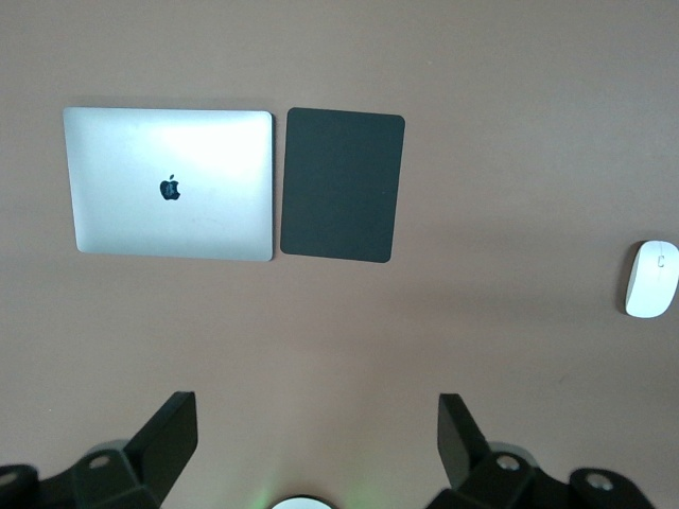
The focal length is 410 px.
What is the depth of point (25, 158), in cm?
60.5
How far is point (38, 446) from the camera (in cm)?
70.8
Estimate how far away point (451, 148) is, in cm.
56.8
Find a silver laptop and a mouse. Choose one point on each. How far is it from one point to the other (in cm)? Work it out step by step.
Silver laptop: pixel (171, 182), depth ≈ 59.4 cm
Mouse: pixel (654, 276), depth ≈ 56.3 cm
Difference in the image plane ≈ 69.2 cm
Depth difference = 59.4 - 56.3 = 3.1 cm
Distance = √(difference in the image plane² + depth difference²) = √(69.2² + 3.1²) = 69.3 cm
